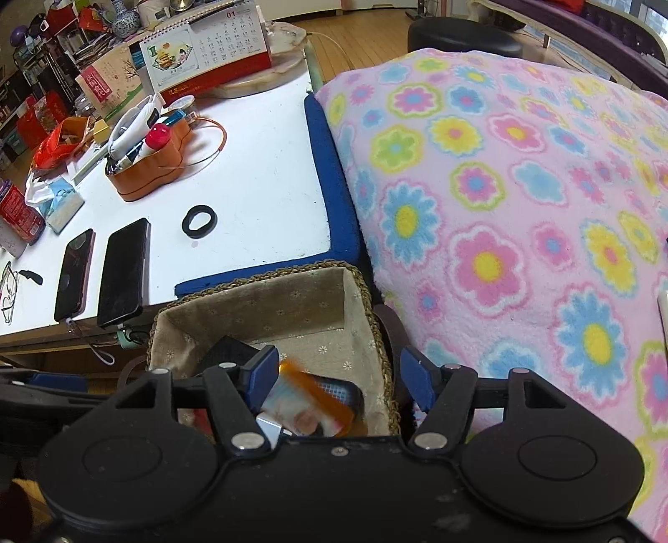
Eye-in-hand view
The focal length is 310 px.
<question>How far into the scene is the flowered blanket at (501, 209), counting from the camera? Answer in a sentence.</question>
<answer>From the lens, the flowered blanket at (501, 209) is about 224 mm away.</answer>
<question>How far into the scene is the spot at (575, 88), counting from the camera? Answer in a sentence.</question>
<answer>From the lens, the spot at (575, 88) is about 346 mm away.</answer>
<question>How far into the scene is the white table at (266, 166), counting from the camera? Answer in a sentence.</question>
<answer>From the lens, the white table at (266, 166) is about 416 mm away.</answer>
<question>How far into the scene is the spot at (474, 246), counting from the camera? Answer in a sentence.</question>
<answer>From the lens, the spot at (474, 246) is about 220 mm away.</answer>
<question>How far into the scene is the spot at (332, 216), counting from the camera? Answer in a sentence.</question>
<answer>From the lens, the spot at (332, 216) is about 351 mm away.</answer>
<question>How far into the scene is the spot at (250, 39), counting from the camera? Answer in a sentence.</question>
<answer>From the lens, the spot at (250, 39) is about 472 mm away.</answer>
